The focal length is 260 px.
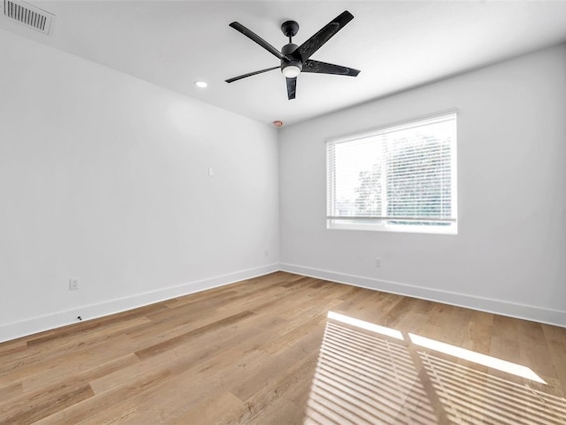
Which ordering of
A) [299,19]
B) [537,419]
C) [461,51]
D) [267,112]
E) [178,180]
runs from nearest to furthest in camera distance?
[537,419] → [299,19] → [461,51] → [178,180] → [267,112]

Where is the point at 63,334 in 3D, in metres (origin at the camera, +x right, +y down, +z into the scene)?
(-1.95, 1.08, 2.30)

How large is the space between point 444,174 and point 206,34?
292cm

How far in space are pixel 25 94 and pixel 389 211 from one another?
161 inches

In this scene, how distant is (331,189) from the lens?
13.9ft

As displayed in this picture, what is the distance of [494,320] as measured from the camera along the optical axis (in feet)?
8.51

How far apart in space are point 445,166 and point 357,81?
1443 millimetres

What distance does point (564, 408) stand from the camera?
1455 millimetres

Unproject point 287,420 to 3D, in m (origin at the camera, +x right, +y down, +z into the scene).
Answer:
(0.02, 1.07, 1.35)

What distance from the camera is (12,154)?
2254 millimetres

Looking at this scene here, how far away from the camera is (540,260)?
8.43ft

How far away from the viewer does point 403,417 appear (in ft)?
4.53

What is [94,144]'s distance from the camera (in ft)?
8.90

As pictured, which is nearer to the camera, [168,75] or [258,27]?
[258,27]

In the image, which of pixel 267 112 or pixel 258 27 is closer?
pixel 258 27

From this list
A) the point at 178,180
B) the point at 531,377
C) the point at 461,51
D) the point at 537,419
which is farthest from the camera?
the point at 178,180

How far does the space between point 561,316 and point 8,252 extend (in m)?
4.96

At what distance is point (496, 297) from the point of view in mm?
2773

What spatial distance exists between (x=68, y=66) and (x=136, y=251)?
1.98 metres

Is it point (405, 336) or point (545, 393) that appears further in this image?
point (405, 336)

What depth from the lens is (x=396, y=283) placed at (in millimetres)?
3461

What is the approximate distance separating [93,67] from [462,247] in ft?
14.5

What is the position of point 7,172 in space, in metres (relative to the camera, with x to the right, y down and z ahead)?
(-2.37, -0.35, 2.23)
